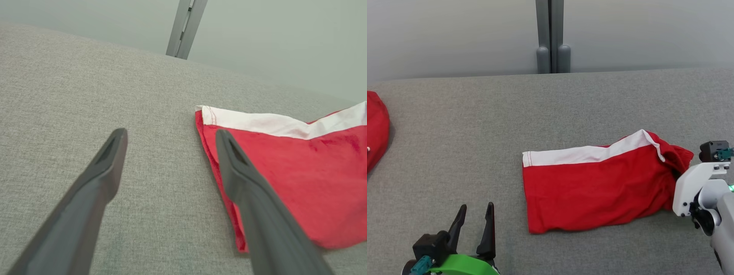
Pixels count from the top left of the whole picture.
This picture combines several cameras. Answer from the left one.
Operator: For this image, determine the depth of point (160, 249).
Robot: 15.6cm
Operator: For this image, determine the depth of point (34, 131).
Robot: 18.2cm
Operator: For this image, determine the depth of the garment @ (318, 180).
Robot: 22.6cm
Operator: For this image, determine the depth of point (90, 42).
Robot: 35.3cm
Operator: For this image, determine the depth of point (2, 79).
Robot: 21.3cm
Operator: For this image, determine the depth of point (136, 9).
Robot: 59.6cm
